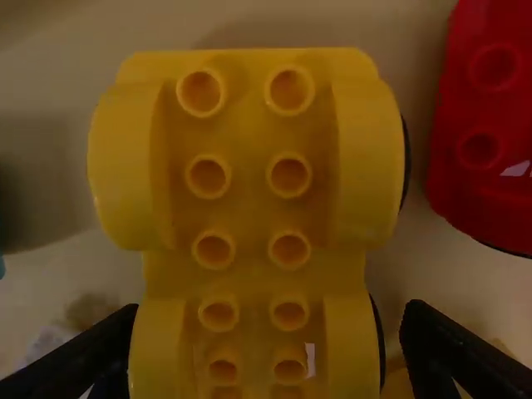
(1) Please find the distance between the red block located at (x=479, y=184) and the gripper's fingertips. A rough figure will do.
Solution: 6 centimetres
